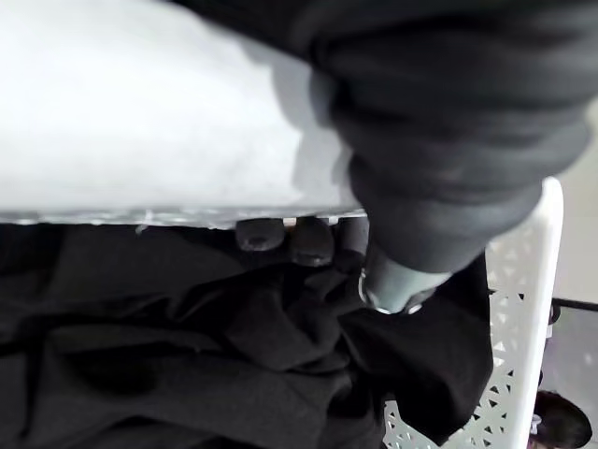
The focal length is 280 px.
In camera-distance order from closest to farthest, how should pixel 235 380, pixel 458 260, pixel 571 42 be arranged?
1. pixel 571 42
2. pixel 458 260
3. pixel 235 380

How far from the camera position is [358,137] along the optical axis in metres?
0.057

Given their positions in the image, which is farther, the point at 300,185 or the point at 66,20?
the point at 300,185

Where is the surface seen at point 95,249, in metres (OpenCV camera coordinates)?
(-0.061, 0.005, 0.082)

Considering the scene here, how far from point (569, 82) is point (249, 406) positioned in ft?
0.367

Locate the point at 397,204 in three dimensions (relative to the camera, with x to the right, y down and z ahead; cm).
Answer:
(2.0, -0.6, 6.1)

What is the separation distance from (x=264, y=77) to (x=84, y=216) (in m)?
0.052

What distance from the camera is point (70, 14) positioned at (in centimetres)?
4.2

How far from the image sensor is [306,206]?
0.257 feet

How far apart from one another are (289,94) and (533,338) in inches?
6.94

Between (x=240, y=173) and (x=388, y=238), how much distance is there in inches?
1.55

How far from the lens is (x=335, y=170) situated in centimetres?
7.2

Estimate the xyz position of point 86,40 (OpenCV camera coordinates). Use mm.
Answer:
(-35, -31, 44)

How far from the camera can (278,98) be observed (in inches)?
2.28

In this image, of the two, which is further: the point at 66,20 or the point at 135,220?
the point at 135,220

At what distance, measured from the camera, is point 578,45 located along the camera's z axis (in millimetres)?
38

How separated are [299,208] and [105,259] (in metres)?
0.060

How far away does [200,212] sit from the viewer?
70 mm

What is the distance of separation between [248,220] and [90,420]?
2.91 inches

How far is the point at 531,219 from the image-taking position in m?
0.131

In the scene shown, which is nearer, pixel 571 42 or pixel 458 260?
pixel 571 42

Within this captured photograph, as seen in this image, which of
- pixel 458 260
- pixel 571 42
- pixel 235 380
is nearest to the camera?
pixel 571 42

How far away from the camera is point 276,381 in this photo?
98 millimetres
